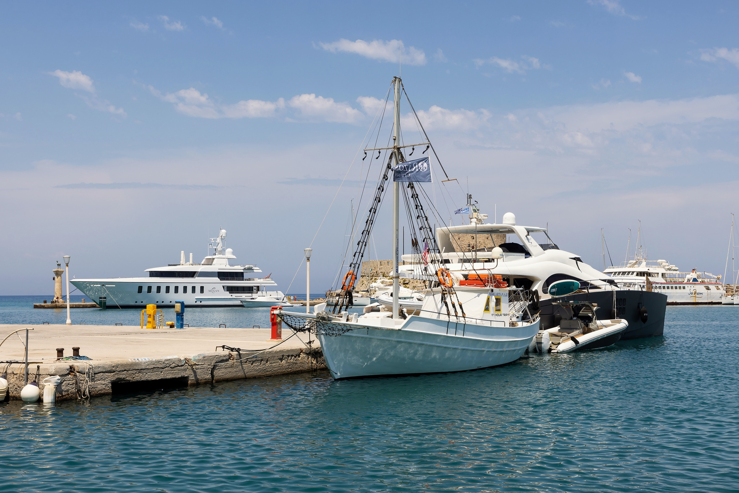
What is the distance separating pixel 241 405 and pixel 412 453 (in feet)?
17.7

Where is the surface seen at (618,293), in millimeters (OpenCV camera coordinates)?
(13840, 2601, 31781)

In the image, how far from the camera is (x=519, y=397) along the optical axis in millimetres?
15984

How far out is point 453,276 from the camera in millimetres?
26609

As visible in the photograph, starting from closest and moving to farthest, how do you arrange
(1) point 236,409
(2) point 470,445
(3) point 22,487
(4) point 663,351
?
(3) point 22,487 → (2) point 470,445 → (1) point 236,409 → (4) point 663,351

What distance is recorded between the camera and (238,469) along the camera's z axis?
962 cm

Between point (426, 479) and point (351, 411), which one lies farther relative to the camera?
point (351, 411)

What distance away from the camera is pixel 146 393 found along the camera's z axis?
15.4 m

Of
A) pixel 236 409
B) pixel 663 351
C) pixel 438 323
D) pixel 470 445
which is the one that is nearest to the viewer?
pixel 470 445

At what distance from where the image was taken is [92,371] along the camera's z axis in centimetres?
1427

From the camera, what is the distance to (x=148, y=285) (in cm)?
7088

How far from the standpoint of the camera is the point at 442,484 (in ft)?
30.1

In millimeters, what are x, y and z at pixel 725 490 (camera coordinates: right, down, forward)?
(5496, 3757, 8820)

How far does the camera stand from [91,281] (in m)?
69.6

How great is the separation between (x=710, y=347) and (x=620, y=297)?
4.97m

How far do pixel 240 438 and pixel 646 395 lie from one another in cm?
1169

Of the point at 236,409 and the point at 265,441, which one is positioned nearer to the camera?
the point at 265,441

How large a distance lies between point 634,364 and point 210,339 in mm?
16503

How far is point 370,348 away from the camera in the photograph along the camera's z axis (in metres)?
17.3

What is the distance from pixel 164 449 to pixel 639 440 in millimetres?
9356

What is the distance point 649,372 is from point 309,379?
40.4ft

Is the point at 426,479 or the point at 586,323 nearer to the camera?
the point at 426,479

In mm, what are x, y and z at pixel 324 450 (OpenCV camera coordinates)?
(-853, 3877, 10852)
